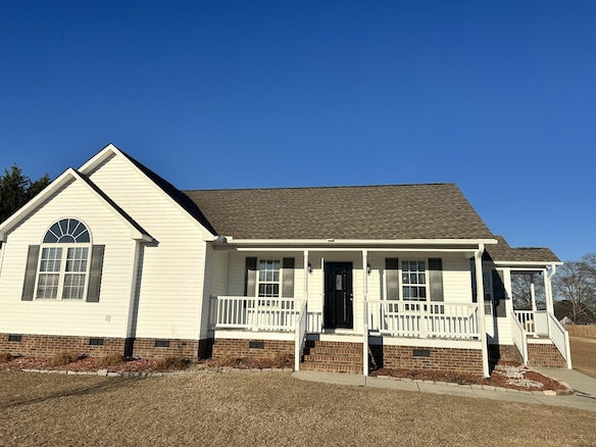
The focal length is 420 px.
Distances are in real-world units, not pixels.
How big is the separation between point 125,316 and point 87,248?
2.40m

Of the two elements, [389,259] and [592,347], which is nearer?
[389,259]

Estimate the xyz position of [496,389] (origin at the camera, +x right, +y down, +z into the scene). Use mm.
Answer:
(4522, 3785, 9643)

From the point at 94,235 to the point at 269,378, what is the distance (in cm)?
694

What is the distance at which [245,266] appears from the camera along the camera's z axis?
14.0 m

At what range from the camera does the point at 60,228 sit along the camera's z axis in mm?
12580

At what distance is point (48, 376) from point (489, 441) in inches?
375

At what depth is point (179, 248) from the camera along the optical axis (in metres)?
12.5

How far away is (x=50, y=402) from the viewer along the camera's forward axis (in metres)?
7.30

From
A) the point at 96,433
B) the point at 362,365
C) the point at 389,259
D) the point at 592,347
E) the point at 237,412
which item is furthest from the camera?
the point at 592,347

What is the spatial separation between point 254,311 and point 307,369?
8.33ft

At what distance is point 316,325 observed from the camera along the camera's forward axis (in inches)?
507

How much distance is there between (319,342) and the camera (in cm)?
1180

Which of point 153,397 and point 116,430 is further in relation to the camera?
point 153,397

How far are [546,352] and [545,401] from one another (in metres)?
6.45

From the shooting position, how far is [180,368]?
35.4ft

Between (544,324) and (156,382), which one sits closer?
(156,382)

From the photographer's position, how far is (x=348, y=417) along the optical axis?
686cm

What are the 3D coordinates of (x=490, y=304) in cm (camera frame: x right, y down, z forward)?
(661, 280, 1454)

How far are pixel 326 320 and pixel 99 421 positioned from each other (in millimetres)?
8368

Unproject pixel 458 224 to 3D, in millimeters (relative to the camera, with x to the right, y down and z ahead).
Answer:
(4844, 19, 12715)

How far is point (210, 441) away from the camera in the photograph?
5.55 metres

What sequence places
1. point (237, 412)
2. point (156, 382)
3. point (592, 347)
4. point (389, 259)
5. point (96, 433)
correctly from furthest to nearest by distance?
1. point (592, 347)
2. point (389, 259)
3. point (156, 382)
4. point (237, 412)
5. point (96, 433)
